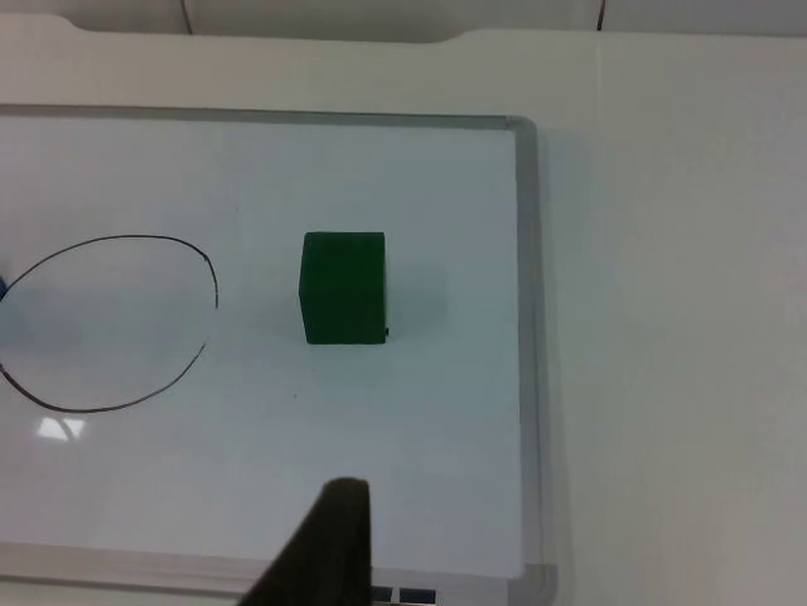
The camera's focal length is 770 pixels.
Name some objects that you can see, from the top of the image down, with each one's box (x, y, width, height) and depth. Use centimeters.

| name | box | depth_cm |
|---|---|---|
| whiteboard | [0, 116, 522, 461] | 42.1 |
| green cube | [299, 232, 88, 113] | 43.2 |

